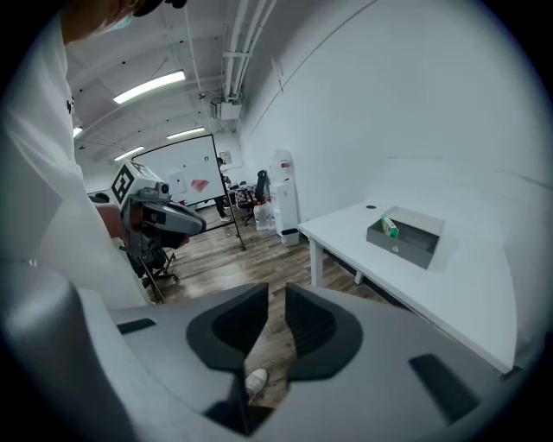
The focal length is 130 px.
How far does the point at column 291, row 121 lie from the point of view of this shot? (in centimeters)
136.4cm

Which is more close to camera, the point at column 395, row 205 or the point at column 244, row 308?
The point at column 244, row 308

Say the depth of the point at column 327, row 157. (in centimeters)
106.6cm

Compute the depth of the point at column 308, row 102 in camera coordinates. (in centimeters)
100.1cm

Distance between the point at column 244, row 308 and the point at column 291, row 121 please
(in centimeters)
181.1cm

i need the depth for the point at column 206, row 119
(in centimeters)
313.7cm

